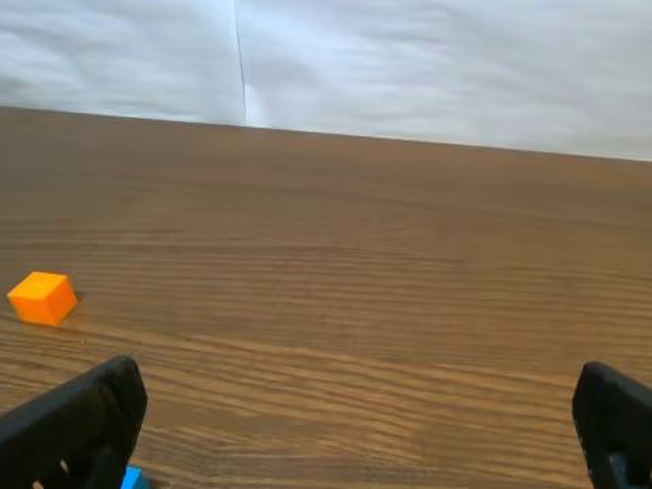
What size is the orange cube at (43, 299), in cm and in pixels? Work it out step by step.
True span ≈ 4.3 cm
Opposite edges: (21, 319), (68, 278)
Span in the image = √((68 − 21)² + (319 − 278)²) = 62 px
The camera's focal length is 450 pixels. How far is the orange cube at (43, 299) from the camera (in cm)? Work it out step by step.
Distance from the camera = focal length × true span ÷ span in the image = 450 × 4.3 ÷ 62 = 31.2 cm
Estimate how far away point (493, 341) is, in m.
0.319
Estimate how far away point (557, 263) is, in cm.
39.8
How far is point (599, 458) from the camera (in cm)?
8.9
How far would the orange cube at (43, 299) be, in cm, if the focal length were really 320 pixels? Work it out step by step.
Distance from the camera = focal length × true span ÷ span in the image = 320 × 4.3 ÷ 62 = 22.2 cm
